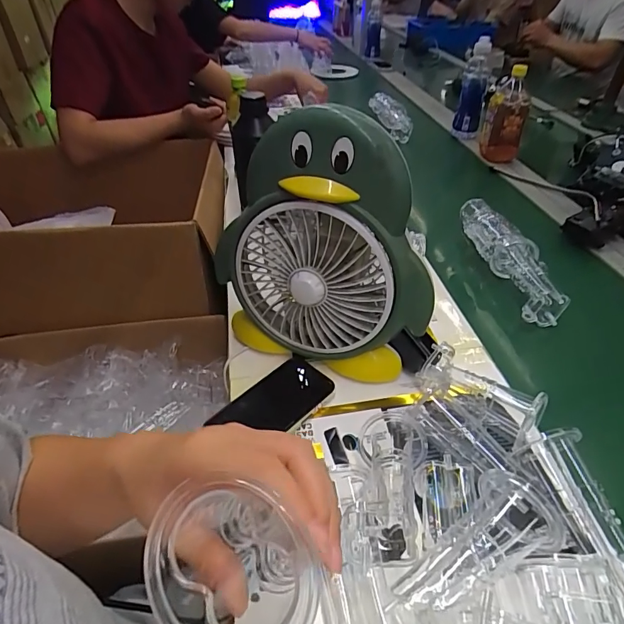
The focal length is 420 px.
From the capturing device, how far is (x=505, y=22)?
210.6 cm

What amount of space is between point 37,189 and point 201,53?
675mm

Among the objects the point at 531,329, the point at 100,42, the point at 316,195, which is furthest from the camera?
the point at 100,42

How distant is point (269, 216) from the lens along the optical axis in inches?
17.61

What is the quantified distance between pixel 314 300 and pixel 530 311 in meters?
0.330

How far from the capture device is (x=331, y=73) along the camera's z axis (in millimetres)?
1924

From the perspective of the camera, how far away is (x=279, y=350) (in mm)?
552

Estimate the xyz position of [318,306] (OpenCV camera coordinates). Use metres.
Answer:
(0.008, -0.006, 0.485)

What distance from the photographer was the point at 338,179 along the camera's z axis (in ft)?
1.345

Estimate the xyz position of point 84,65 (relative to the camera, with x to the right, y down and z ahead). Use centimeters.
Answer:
(-51.3, -55.7, 95.9)

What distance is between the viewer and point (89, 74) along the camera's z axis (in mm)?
976

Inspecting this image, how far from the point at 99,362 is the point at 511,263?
0.759m

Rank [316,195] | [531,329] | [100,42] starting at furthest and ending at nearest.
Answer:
[100,42]
[531,329]
[316,195]

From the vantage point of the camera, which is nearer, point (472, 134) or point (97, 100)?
point (97, 100)

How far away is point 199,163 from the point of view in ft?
3.410

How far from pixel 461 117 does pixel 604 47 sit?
3.335ft

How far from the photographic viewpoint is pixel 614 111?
113.4 centimetres

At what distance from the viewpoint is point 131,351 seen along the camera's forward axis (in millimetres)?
821

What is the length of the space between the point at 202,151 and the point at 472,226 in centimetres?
67.7

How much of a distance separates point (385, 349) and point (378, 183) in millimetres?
205

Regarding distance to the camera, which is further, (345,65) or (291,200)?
(345,65)

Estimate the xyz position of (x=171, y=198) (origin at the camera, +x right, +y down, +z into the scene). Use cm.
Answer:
(-34.6, -27.9, 104.4)
